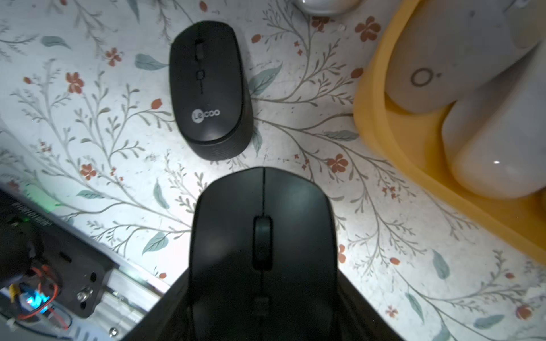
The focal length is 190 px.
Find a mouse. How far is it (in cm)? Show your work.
Location: (262, 277)
Edge pixels: (190, 254), (336, 254)
Apparent size = 336 - 190 = 146 px
Physical size: about 5.6 cm
Distance = focal length * physical size / apparent size = 190 * 5.6 / 146 = 7.3 cm
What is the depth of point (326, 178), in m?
0.162
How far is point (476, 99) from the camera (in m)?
0.124
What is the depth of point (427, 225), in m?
0.157
